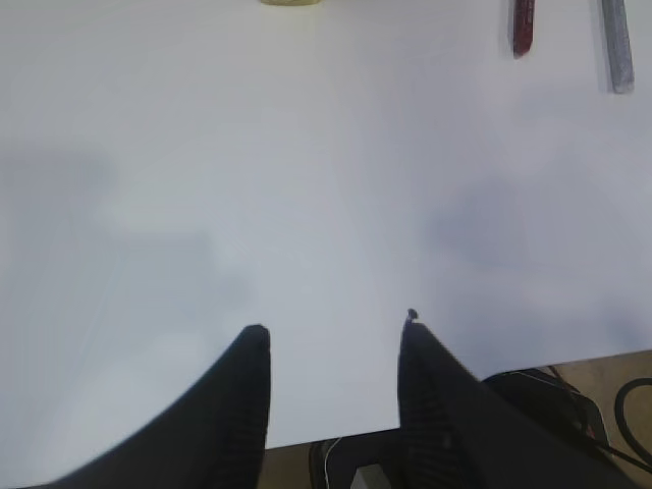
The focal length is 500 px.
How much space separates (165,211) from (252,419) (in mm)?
277

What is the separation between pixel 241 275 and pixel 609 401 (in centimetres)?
113.8

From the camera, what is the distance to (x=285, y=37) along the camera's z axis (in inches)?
15.13

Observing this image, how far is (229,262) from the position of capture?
34.8 cm

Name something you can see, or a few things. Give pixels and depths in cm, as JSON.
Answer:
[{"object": "tabletop", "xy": [307, 204], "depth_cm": 36.0}]

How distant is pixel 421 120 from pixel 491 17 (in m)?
0.106

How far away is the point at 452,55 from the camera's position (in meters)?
0.391

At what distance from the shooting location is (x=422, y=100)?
1.254 feet

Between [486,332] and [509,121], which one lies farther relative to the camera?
[509,121]

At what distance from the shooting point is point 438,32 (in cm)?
39.4

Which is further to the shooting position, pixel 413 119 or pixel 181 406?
pixel 413 119

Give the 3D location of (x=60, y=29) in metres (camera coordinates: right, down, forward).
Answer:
(-0.197, -0.146, 0.373)

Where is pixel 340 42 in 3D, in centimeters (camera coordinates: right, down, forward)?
(1.0, -14.2, 38.7)

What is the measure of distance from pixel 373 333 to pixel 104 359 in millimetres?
178

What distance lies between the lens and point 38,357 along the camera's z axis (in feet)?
1.071

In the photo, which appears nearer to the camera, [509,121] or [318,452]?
[509,121]

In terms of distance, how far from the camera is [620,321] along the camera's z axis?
0.359 meters

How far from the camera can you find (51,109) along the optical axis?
0.360 metres
